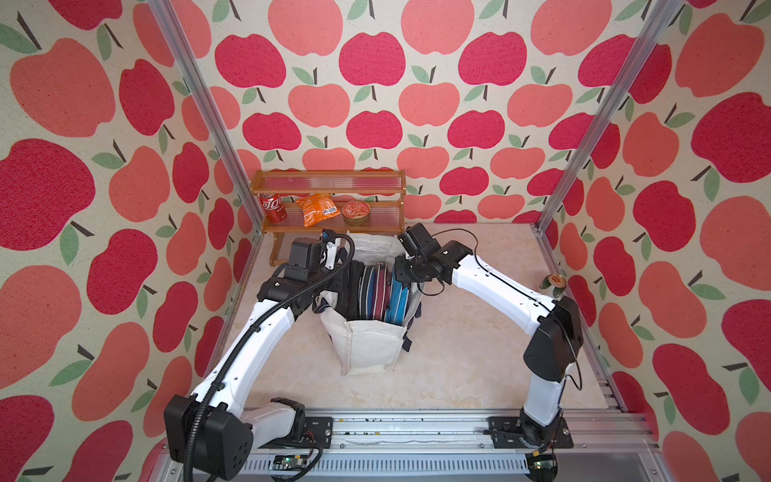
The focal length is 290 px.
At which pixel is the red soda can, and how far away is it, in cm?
(273, 207), 96.1 cm
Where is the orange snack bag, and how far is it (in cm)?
(317, 208), 100.6 cm
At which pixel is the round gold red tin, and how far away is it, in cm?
(354, 213), 100.6 cm
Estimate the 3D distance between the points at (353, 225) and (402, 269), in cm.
32.9
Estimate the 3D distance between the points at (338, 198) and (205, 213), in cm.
46.5
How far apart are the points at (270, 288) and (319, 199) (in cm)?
54.7
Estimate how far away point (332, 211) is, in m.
1.019
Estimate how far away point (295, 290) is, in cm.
54.0
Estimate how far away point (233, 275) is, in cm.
106.7
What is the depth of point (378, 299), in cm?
80.3
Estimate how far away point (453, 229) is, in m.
0.750
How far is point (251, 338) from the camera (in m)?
0.472
